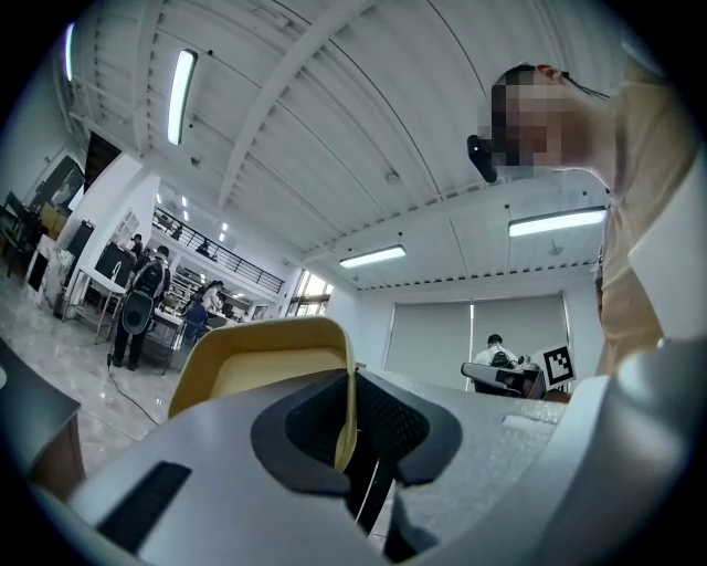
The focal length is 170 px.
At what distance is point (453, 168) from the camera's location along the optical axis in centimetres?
128.6

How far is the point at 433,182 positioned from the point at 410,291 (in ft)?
8.361

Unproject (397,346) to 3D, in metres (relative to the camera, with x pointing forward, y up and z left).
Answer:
(3.539, -1.372, -0.993)

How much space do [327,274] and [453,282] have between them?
279.4 cm

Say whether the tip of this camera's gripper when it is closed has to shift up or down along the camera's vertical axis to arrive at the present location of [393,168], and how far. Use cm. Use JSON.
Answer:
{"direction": "up", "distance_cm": 124.8}

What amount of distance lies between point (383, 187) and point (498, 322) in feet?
9.955

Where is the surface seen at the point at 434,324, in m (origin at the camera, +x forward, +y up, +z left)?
(3.244, -0.822, -1.718)

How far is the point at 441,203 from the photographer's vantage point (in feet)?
5.427

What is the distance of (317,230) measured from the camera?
8.925 ft

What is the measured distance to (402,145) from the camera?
1.231 m

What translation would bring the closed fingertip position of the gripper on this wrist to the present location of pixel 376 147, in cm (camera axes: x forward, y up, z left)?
(120.6, 136.8, -21.5)

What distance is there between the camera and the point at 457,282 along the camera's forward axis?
9.986 feet

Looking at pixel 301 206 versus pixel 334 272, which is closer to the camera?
pixel 301 206

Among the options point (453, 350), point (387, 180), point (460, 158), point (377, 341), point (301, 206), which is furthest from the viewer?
point (377, 341)

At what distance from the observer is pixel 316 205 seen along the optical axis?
219.1 centimetres

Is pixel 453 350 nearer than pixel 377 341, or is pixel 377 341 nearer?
pixel 453 350

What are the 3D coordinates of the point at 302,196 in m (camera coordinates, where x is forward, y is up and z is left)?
(2.083, 1.228, 0.695)

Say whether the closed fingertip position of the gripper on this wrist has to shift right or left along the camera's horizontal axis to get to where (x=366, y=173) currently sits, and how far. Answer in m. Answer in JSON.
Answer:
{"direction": "right", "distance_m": 0.137}

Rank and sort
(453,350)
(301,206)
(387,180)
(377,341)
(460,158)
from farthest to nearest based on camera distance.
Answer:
(377,341)
(453,350)
(301,206)
(387,180)
(460,158)

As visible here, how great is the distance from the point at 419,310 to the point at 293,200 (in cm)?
326.2

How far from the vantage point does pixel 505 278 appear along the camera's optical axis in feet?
7.969

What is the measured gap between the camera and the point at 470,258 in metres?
2.366

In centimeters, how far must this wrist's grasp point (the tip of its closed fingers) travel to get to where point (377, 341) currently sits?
386.4

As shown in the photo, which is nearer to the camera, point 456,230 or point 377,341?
point 456,230

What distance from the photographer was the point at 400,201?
183.7 cm

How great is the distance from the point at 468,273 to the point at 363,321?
8.608 feet

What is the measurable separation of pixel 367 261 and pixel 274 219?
1.787m
